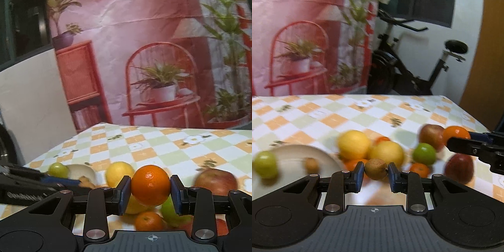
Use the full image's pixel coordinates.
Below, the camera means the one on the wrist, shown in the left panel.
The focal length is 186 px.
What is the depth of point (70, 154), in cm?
52.9
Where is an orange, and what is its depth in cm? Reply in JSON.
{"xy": [150, 185], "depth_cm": 13.2}
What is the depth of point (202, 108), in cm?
110.4
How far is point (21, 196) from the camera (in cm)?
12.8
